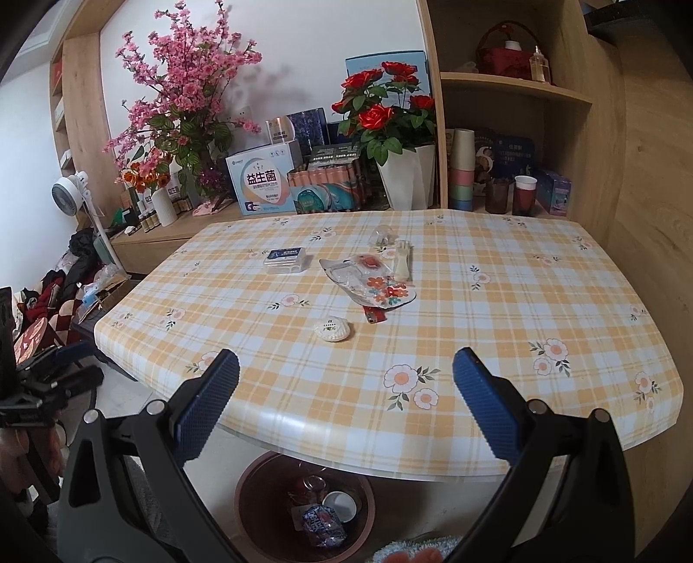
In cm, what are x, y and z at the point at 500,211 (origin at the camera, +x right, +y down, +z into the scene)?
(43.0, -18.5, 64.6)

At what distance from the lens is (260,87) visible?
2.907 ft

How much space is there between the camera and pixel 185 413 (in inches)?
2.59

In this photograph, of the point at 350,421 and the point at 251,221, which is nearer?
the point at 350,421

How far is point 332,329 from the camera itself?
347 mm

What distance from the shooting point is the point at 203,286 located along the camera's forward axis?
51.4 centimetres

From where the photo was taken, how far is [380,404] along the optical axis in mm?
263

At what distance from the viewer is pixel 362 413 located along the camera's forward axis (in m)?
0.256

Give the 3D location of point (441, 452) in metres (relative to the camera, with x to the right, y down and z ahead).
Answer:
(0.092, 0.170, 0.207)

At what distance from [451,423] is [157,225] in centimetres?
156.7

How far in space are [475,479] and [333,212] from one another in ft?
2.299

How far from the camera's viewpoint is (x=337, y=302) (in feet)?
1.348

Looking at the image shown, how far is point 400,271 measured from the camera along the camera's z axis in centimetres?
43.6

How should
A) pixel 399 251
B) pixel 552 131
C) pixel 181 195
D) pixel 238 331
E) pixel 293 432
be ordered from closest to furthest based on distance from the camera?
1. pixel 293 432
2. pixel 238 331
3. pixel 399 251
4. pixel 552 131
5. pixel 181 195

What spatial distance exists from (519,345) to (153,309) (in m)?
0.673

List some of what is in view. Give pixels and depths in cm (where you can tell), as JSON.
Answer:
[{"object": "low wooden sideboard", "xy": [173, 237], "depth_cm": 99.3}, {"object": "small white fan", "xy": [69, 192]}, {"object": "white wall", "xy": [303, 53], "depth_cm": 75.7}]

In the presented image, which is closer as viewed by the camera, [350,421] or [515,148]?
[350,421]

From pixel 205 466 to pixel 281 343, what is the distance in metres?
0.661
